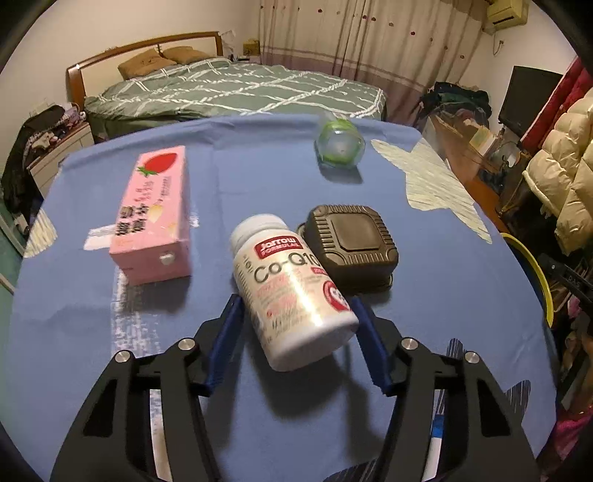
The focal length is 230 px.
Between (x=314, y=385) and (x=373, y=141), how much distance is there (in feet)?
1.09

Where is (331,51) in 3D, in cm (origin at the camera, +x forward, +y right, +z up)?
(207.1, 46.8, 242.1)

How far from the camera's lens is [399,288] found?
162 millimetres

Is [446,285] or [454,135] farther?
[454,135]

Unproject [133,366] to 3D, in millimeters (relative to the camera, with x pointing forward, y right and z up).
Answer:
(57, -57, -43)

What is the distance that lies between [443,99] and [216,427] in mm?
2435

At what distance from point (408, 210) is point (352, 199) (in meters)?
0.07

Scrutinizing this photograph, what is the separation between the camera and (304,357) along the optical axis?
0.315ft

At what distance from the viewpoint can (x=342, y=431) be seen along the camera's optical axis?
94 mm

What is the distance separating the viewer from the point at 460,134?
133.2cm

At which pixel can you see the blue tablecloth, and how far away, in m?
(426, 260), 0.184 m

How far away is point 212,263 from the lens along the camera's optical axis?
15.5cm

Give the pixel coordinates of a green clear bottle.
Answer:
[339, 147]

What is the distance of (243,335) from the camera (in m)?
0.13

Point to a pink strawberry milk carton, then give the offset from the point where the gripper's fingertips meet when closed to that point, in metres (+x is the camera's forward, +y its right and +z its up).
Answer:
(156, 211), offset (-0.002, -0.090, 0.056)

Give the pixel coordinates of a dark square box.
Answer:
(352,245)

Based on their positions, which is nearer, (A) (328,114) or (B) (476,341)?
(B) (476,341)

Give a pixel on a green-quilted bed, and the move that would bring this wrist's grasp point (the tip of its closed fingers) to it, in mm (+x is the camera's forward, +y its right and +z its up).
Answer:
(237, 89), offset (923, -324, 916)

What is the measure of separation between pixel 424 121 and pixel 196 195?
251.5cm

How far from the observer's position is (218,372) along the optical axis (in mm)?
70

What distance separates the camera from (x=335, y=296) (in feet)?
0.33

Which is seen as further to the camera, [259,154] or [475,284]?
[259,154]
